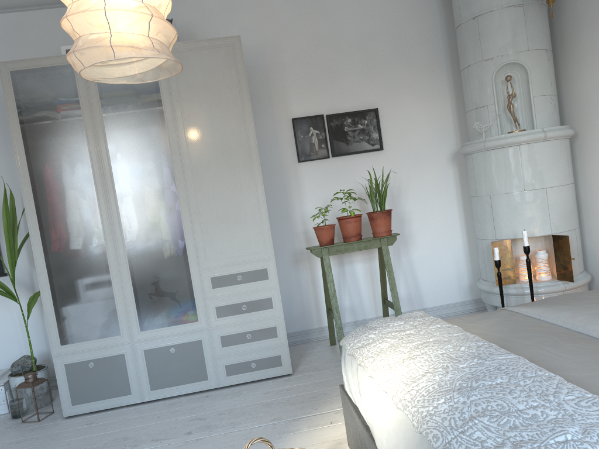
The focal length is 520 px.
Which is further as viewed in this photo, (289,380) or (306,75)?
(306,75)

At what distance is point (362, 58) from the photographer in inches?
160

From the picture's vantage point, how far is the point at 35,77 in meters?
6.14

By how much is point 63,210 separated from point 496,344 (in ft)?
17.2

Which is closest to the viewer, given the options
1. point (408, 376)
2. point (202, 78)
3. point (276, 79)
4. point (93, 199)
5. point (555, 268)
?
point (408, 376)

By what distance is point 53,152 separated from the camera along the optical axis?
599cm

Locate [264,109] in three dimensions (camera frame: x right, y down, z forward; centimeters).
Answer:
(-27, -96, 399)

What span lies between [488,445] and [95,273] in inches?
214

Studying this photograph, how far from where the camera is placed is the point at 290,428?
2590mm

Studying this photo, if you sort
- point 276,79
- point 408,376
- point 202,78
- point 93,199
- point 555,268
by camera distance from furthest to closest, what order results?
1. point 93,199
2. point 276,79
3. point 555,268
4. point 202,78
5. point 408,376

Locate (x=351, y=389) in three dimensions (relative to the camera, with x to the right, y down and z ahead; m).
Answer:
(0.19, 0.56, 1.87)

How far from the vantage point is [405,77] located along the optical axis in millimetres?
4118

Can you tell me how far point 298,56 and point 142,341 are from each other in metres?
2.38

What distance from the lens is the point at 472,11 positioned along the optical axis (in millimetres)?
3582

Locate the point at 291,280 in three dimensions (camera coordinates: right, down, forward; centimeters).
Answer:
(-7, 37, 408)

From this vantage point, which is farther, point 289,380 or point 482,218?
point 482,218

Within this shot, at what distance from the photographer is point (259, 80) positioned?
3971 mm

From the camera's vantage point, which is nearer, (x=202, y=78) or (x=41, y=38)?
(x=202, y=78)

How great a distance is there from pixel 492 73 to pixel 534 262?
1378 mm

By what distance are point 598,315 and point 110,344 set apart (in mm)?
2649

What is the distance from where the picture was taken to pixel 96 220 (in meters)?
5.63

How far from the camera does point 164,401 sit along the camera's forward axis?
3228mm

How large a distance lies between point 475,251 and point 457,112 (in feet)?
3.74
